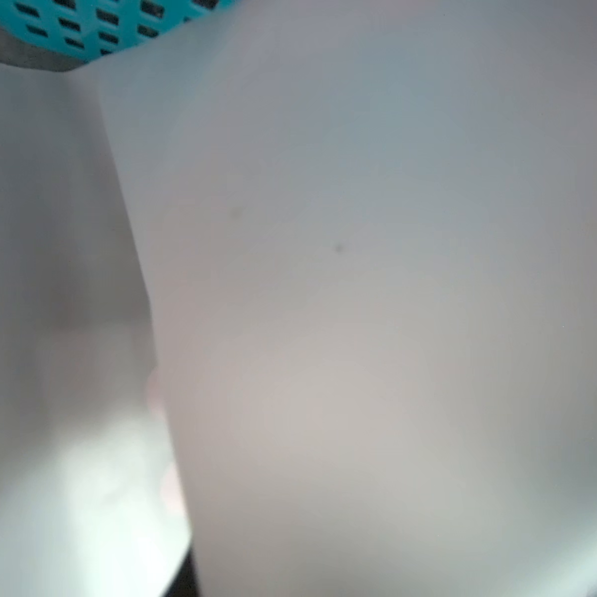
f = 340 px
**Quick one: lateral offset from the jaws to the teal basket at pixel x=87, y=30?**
With respect to the gripper tips, the lateral displacement of the teal basket at pixel x=87, y=30 is 6.5 cm left.

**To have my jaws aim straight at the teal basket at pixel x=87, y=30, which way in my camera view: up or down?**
Going by the hand-eye camera, the hand must shift toward the teal basket at pixel x=87, y=30 up.

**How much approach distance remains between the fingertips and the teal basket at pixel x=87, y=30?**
The forward distance from the fingertips along the gripper's pointing direction to the teal basket at pixel x=87, y=30 is 8.3 cm.

